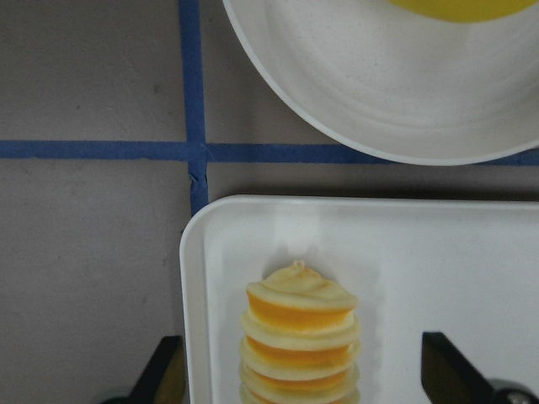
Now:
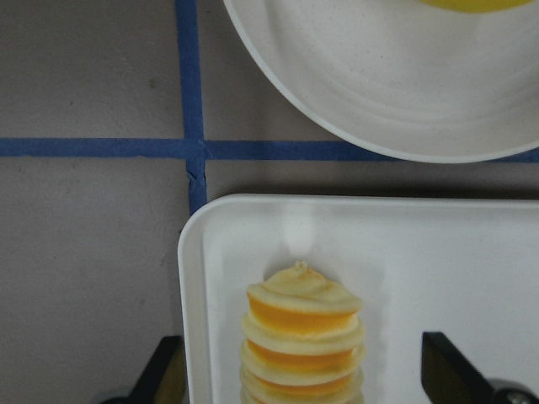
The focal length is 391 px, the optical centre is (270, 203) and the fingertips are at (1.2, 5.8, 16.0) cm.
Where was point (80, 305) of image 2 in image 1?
[83, 303]
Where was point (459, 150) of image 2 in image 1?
[449, 153]
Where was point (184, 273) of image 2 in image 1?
[186, 272]
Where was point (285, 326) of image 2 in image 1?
[284, 323]
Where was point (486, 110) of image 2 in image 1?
[476, 115]
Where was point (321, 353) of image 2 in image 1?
[318, 349]
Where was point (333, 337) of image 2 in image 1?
[329, 334]
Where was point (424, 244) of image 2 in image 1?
[418, 244]
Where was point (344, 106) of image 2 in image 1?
[340, 111]
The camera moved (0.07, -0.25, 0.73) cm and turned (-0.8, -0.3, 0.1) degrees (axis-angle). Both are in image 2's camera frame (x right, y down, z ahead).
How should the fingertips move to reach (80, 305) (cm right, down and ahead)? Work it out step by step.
Same point in image 1: (83, 303)
Lens distortion: small
With the camera's turn undone = (83, 303) rotated by (0.8, 0.3, -0.1) degrees = (86, 297)
Shift in y = 297 - 305 = -8 px, too small to triangulate
Estimated depth ≈ 23.5 cm
Right of the camera = (x - centre x) * depth / focal length = (80 - 270) * 23.5 / 391 = -11.4 cm
Down from the camera = (y - centre y) * depth / focal length = (305 - 203) * 23.5 / 391 = 6.1 cm
Offset = (right, down, depth) - fingertips = (-11.4, 6.1, 23.5) - (1.2, 5.8, 16.0) = (-12.6, 0.3, 7.5) cm
Is that point where the fingertips would close? no
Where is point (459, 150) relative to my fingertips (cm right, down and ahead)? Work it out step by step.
Same point in image 1: (449, 153)
Lens distortion: small
With the camera's turn undone = (449, 153) rotated by (0.8, 0.3, -0.1) degrees = (452, 147)
Shift in x = 452 - 459 = -7 px, too small to triangulate
Estimated depth ≈ 16.8 cm
Right of the camera = (x - centre x) * depth / focal length = (459 - 270) * 16.8 / 391 = 8.1 cm
Down from the camera = (y - centre y) * depth / focal length = (150 - 203) * 16.8 / 391 = -2.3 cm
Offset = (right, down, depth) - fingertips = (8.1, -2.3, 16.8) - (1.2, 5.8, 16.0) = (6.9, -8.1, 0.8) cm
Is that point where the fingertips would close? no
